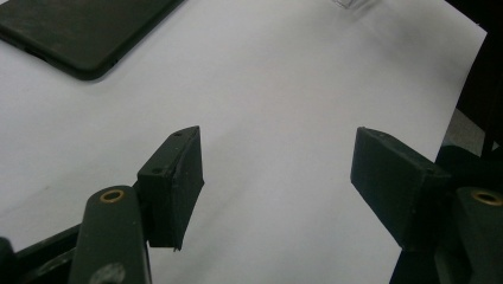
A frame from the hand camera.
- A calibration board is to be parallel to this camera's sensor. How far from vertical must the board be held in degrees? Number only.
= 57
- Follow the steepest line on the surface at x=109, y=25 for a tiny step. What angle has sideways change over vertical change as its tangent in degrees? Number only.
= 88
